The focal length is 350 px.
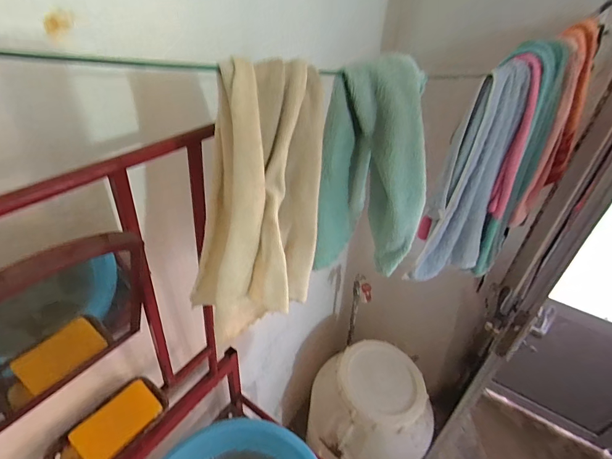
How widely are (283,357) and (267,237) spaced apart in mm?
933

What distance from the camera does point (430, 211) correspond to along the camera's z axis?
66.5cm

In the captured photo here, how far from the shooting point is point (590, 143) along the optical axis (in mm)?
1081

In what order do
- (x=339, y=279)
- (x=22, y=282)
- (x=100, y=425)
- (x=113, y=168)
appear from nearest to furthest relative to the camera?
(x=22, y=282)
(x=113, y=168)
(x=100, y=425)
(x=339, y=279)

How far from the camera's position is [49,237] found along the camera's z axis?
371 mm

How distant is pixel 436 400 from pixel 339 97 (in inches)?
59.72

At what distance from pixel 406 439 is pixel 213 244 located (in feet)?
3.061

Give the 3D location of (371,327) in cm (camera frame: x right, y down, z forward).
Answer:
(28.0, 42.4, 148.9)

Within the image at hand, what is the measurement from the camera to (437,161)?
25.19 inches

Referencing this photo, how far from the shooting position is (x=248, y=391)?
98.7cm

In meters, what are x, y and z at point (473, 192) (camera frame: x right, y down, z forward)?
(0.317, -0.071, 0.653)

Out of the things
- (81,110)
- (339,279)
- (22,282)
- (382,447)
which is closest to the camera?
(22,282)

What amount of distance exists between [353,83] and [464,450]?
1.621 m

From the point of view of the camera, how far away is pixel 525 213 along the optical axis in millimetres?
859

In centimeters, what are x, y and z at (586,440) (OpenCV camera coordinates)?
(117.9, 88.6, 145.3)

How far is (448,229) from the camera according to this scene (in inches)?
26.73

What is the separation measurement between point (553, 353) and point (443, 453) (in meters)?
0.606

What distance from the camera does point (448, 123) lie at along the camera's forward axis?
0.614 meters

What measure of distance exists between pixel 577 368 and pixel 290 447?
1318 millimetres

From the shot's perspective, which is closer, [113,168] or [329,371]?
[113,168]

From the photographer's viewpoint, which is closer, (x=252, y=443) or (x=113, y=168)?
(x=113, y=168)

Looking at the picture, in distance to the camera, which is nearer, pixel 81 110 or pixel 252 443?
pixel 81 110

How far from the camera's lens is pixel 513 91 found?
567 mm
